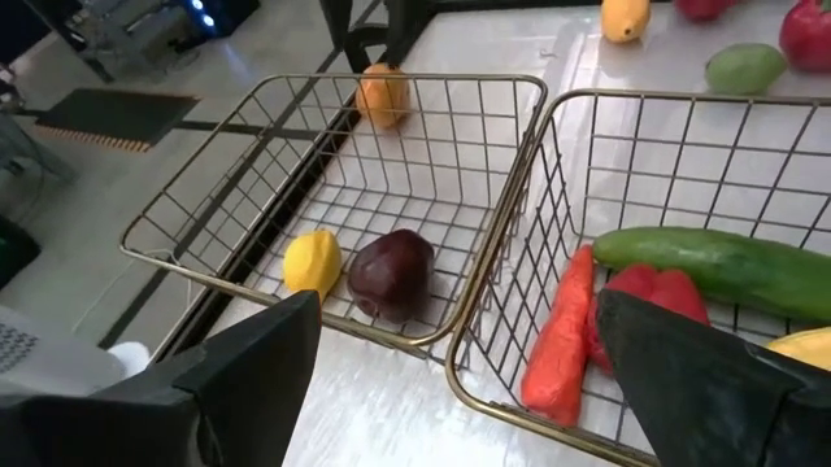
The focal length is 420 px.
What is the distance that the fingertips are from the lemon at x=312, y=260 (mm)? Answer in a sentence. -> The lemon at x=312, y=260 lies roughly 273 mm from the fingertips.
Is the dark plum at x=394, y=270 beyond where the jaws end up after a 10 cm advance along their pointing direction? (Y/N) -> Y
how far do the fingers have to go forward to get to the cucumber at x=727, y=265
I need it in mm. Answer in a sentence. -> Projected onto the approach axis, the distance from the fingertips to the cucumber at x=727, y=265 comes to 157 mm.
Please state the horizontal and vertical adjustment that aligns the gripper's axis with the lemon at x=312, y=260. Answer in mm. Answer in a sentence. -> The in-plane displacement from the gripper axis to the lemon at x=312, y=260 amounts to 103 mm left and 86 mm down.
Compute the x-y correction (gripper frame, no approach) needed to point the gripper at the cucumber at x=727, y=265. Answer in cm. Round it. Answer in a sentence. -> The sideways and vertical offset from the gripper's axis to the cucumber at x=727, y=265 is 19 cm right and 6 cm down.
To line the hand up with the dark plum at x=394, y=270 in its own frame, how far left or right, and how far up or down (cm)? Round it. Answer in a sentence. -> To line the gripper up with the dark plum at x=394, y=270 in its own frame, it should move 3 cm left and 8 cm down.
